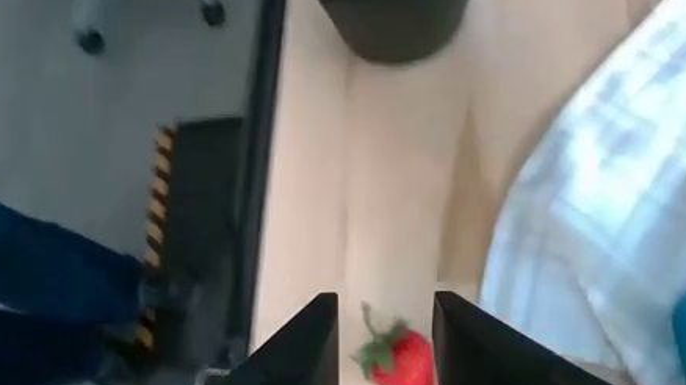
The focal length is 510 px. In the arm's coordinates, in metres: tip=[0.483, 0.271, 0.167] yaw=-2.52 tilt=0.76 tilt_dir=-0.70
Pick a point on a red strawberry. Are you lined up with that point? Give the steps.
Red strawberry: at (403, 359)
Spot straight below the gripper: (441, 378)
Gap right in the image ≈ -0.016 m
Gap up in the image ≈ 0.007 m
Image right, in the arm's axes = (cos(yaw), sin(yaw)) = (cos(-2.52), sin(-2.52)) = (-0.813, -0.582)
Image up, in the arm's axes = (-sin(yaw), cos(yaw)) = (0.582, -0.813)
Move = gap right × image right + gap up × image up = -0.016 × (-0.813, -0.582) + 0.007 × (0.582, -0.813) = (0.017, 0.004) m
Target = tip + move = (0.483, 0.271) + (0.017, 0.004) = (0.500, 0.275) m
Distance to move = √(0.017² + 0.004²) = 0.017 m
Lined up (within 0.02 m)? 0.017 < 0.02, so yes
